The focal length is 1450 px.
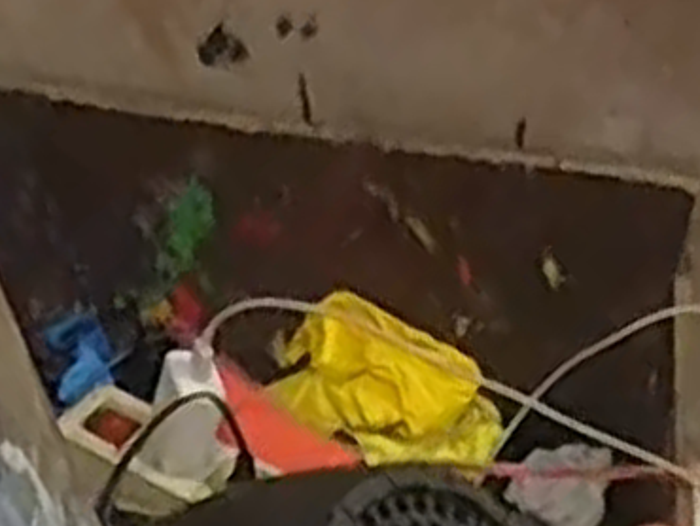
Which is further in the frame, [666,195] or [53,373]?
[53,373]

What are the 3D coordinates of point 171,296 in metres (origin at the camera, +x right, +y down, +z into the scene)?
(-0.104, 0.020, 0.850)

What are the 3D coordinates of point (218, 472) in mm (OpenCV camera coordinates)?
(-68, 108, 744)

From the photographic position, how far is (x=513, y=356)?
0.847m

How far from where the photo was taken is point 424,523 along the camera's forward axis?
0.239 metres

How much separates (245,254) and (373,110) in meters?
0.114

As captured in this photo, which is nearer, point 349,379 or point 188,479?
point 188,479

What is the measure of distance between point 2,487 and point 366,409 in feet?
1.306

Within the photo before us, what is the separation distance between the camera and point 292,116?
0.805 m

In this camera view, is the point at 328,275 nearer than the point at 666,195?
No

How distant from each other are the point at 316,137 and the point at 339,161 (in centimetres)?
1.8

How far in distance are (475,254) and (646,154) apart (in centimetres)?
10.7

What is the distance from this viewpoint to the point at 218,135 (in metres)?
0.799

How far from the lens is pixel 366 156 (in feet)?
2.556

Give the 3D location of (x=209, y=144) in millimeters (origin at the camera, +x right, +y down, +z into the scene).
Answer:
(-77, -64, 801)

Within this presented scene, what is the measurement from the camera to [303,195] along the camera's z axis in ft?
2.653

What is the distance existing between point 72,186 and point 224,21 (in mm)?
133

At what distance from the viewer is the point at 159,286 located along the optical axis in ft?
2.786

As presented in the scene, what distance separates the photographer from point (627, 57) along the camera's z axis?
0.771 m

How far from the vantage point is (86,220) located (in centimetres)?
84.0

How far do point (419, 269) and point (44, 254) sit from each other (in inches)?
8.63
